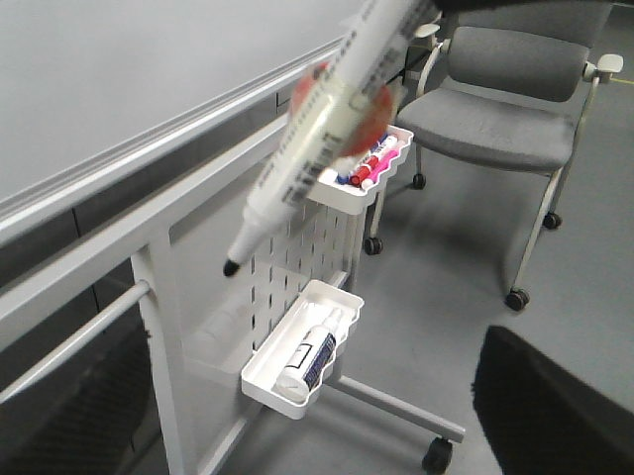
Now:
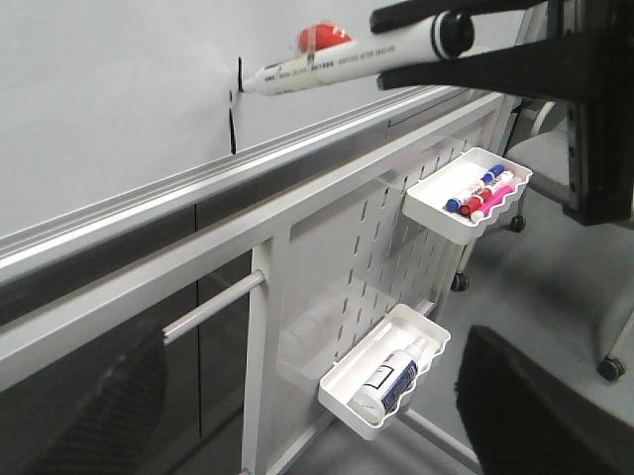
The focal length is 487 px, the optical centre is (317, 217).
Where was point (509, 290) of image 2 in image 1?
[420, 245]
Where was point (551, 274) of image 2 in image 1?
[454, 223]
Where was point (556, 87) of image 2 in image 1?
moved
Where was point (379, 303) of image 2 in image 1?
[290, 284]
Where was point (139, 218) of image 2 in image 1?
out of view
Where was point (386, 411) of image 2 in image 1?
[310, 387]
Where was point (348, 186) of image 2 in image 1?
[227, 176]
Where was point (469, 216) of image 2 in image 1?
[359, 185]
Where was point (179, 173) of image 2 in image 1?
[14, 195]
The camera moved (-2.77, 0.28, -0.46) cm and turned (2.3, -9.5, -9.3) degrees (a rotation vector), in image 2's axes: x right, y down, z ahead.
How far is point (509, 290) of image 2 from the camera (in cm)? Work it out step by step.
Same point in image 1: (420, 245)
Lens distortion: small
Corrected for the turn = (420, 245) rotated by (-2.3, 9.5, 9.3) degrees = (501, 291)
Disparity in x = 501 − 509 = -8 px, too small to triangulate
Depth by eye ≈ 158.2 cm
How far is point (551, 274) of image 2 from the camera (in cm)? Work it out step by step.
Same point in image 1: (454, 223)
Lens distortion: small
Corrected for the turn = (454, 223) rotated by (-2.3, 9.5, 9.3) degrees = (542, 274)
Disparity in x = 542 − 551 = -9 px, too small to triangulate
Depth by eye ≈ 168.1 cm
